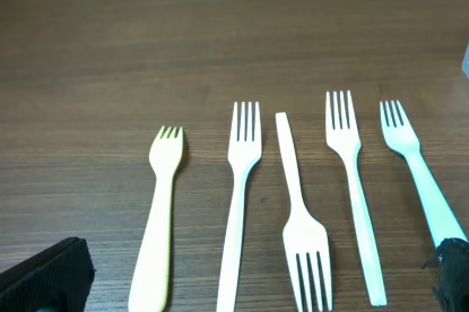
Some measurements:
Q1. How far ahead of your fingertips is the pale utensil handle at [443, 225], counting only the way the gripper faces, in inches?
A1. 4.5

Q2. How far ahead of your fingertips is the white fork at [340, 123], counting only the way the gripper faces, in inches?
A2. 8.4

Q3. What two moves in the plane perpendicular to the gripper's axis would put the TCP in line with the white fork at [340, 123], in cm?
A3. right by 6.3, then down by 6.5

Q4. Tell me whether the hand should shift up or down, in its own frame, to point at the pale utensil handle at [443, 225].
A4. down

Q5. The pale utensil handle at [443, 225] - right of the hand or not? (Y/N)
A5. Y

